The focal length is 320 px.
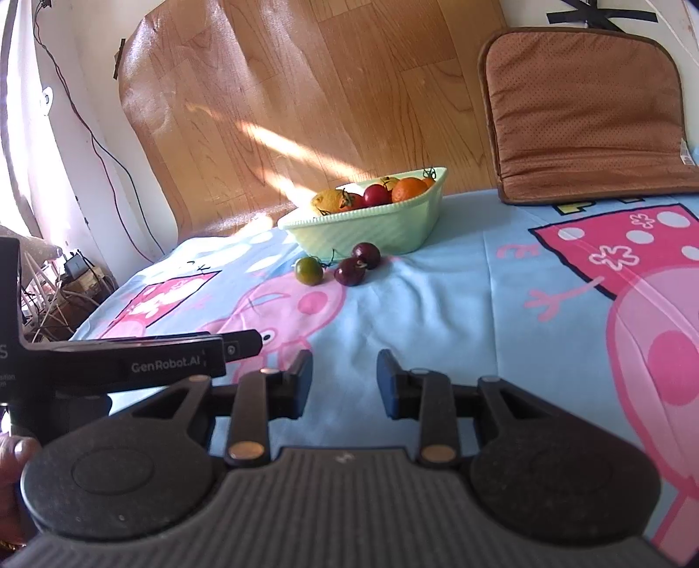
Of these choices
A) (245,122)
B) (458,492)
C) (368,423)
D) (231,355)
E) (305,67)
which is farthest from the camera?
(245,122)

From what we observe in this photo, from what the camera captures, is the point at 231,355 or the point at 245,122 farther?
the point at 245,122

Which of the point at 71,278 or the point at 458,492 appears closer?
the point at 458,492

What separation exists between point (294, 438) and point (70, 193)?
2.742 ft

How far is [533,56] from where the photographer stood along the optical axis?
1.042 ft

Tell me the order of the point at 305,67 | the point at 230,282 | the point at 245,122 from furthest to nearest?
the point at 245,122
the point at 305,67
the point at 230,282

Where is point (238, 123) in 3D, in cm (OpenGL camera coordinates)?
(-19.3, 29.3, -53.8)

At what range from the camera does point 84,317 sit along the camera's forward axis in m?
0.607

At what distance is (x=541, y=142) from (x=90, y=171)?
96.3cm

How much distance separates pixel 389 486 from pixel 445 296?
191 mm

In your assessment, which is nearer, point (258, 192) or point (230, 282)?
point (230, 282)

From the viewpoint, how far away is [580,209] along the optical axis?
27.5cm

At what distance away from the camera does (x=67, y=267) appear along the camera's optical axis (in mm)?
605

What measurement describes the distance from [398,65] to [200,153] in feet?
1.409

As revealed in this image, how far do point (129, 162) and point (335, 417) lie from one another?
0.823m

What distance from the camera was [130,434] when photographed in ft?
0.174

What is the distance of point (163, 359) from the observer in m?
0.126

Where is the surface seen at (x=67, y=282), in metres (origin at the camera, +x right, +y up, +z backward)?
(-0.699, -0.005, -0.615)

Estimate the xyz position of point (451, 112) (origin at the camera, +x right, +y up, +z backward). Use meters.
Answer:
(0.166, 0.253, -0.427)

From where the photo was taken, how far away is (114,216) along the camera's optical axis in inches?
27.36

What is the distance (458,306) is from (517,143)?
340 millimetres

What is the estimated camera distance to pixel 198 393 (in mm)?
77

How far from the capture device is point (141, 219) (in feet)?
2.437
